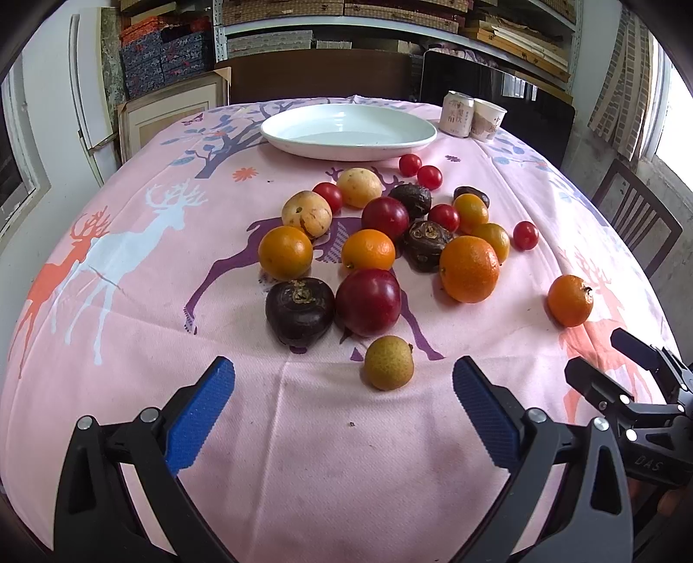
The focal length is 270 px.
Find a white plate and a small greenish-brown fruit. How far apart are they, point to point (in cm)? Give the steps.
White plate: at (325, 131), depth ≈ 37.4 cm
Small greenish-brown fruit: at (388, 366), depth ≈ 12.8 cm
Gap in the image plane ≈ 28.9 cm
Depth gap = 37.4 - 12.8 = 24.6 cm
Total distance = sqrt(gap in the image plane^2 + depth gap^2) = sqrt(28.9^2 + 24.6^2) = 38.0 cm
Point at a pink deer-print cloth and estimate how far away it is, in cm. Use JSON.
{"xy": [314, 466], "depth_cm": 11.1}
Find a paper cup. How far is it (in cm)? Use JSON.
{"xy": [487, 120], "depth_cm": 39.2}
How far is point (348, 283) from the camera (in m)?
0.150
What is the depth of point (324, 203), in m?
0.202
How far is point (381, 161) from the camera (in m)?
0.316
